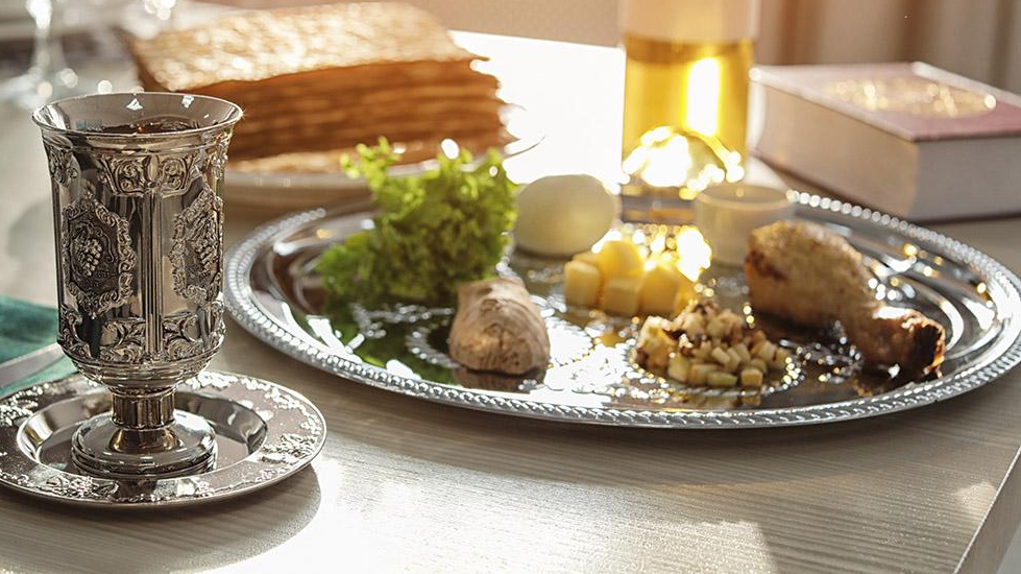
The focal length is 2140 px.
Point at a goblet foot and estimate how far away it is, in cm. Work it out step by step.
Pixel: (145, 448)
Endpoints: (71, 450), (216, 447)
Apparent span = √((216 − 71)² + (450 − 447)²) = 145 px
Actual span ≈ 5.0 cm
Depth = focal length × actual span / apparent span = 2140 × 5.0 / 145 = 73.8 cm
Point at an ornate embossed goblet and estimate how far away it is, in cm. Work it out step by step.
Pixel: (139, 266)
Endpoints: (135, 96), (143, 473)
Apparent span = √((143 − 135)² + (473 − 96)²) = 377 px
Actual span ≈ 12.7 cm
Depth = focal length × actual span / apparent span = 2140 × 12.7 / 377 = 72.1 cm
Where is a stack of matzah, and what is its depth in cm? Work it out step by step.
Pixel: (331, 82)
Endpoints: (135, 61), (500, 101)
Apparent span = √((500 − 135)² + (101 − 61)²) = 367 px
Actual span ≈ 20.5 cm
Depth = focal length × actual span / apparent span = 2140 × 20.5 / 367 = 119.5 cm
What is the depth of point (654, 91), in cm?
111.5
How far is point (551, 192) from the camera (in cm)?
97.9
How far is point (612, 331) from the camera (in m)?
0.87
